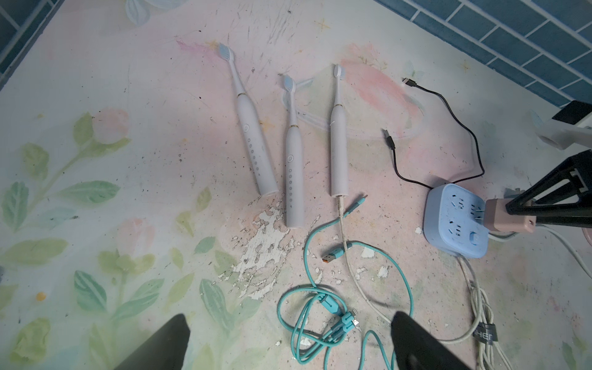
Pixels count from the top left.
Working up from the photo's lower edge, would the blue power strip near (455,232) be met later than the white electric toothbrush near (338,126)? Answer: No.
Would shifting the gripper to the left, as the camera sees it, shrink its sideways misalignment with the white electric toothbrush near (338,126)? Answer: No.
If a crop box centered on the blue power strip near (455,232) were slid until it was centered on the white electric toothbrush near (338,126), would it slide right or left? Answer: Left.
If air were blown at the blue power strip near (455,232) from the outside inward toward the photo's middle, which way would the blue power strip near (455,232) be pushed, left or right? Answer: Left.
